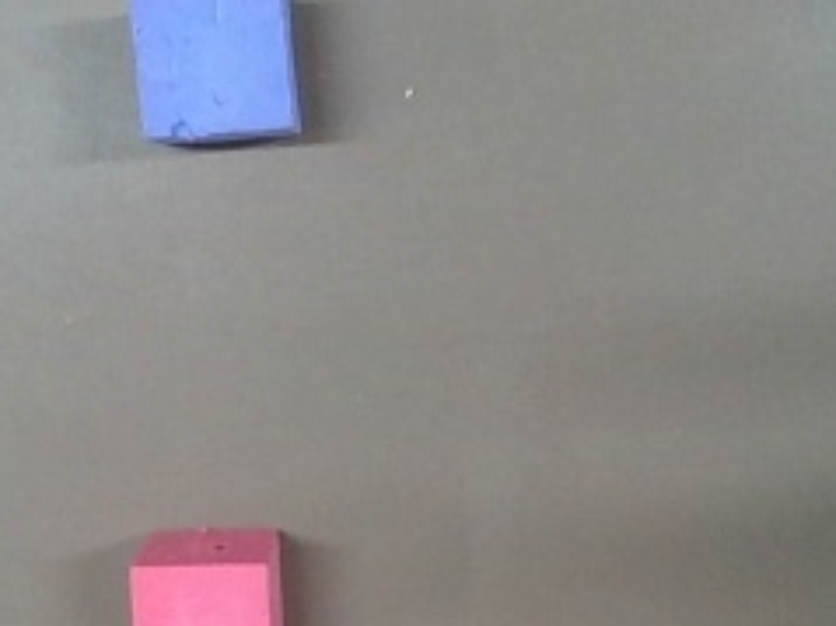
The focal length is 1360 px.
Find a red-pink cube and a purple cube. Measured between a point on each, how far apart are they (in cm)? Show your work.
Red-pink cube: pixel (204, 585), depth ~ 58.6 cm
Purple cube: pixel (215, 43), depth ~ 54.2 cm
Gap in the image plane ~ 22.1 cm
Depth gap = 58.6 - 54.2 = 4.4 cm
Distance = sqrt(gap in the image plane**2 + depth gap**2) = sqrt(22.1**2 + 4.4**2) = 22.5 cm
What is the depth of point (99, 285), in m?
0.62
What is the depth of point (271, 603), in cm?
58.9
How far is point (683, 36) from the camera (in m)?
0.59
